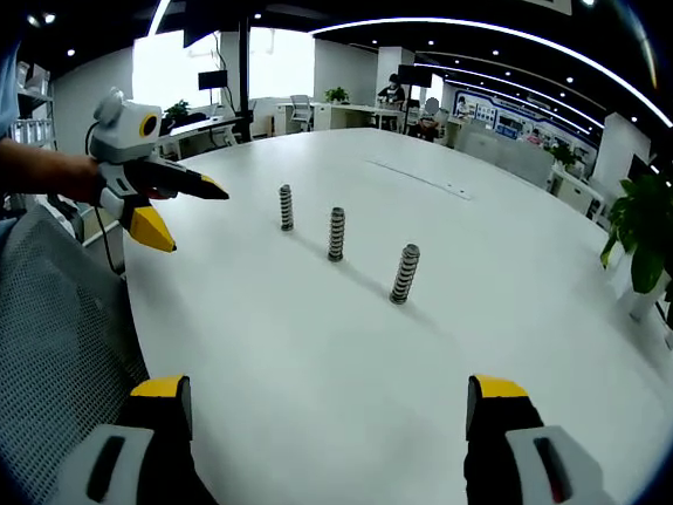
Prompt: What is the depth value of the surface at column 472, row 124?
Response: about 0.880 metres

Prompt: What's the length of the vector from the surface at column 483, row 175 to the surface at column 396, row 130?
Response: about 3.605 metres

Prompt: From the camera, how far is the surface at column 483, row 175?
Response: about 0.666 metres

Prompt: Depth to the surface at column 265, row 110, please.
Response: about 4.008 metres

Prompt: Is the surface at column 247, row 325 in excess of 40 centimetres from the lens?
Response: no

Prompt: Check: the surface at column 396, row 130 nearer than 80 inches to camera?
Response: no

